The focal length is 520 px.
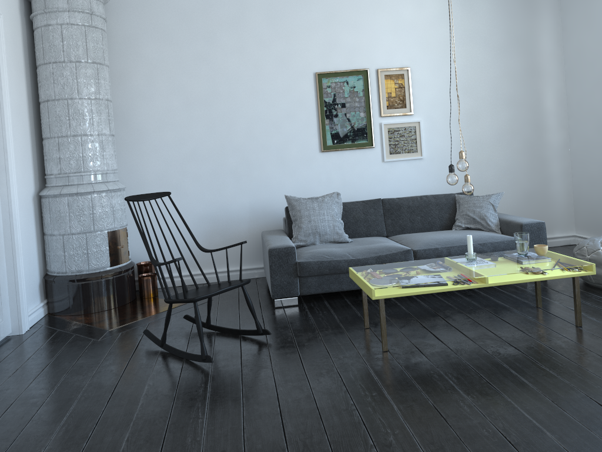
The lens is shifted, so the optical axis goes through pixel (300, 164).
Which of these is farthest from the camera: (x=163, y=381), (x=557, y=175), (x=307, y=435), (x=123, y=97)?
(x=557, y=175)

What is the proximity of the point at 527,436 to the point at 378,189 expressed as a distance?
3.42 metres

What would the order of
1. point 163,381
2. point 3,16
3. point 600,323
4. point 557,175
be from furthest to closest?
1. point 557,175
2. point 3,16
3. point 600,323
4. point 163,381

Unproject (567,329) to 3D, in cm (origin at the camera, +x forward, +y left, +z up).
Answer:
(319, -164, -102)

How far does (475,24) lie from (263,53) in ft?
7.51

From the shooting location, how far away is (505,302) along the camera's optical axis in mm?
3822

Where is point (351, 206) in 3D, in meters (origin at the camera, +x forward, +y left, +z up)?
(4.97, -0.49, -0.40)

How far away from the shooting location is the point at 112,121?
471cm

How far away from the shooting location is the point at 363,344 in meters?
3.21

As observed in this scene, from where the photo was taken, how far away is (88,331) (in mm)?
3874

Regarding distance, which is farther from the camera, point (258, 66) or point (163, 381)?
point (258, 66)

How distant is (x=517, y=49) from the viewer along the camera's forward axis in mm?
5577

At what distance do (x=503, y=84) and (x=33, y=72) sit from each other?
15.3 feet

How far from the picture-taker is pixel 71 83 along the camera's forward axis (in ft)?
14.4

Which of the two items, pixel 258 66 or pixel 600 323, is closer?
pixel 600 323

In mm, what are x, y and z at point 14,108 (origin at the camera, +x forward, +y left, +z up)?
(4173, 2306, 448)

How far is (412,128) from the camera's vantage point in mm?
5431

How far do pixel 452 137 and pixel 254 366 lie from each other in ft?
11.3

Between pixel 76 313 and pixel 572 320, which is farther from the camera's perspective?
pixel 76 313

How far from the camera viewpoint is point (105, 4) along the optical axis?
486 cm

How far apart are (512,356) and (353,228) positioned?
2.20 metres

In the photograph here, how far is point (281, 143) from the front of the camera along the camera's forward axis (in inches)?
207

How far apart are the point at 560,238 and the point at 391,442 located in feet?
14.2
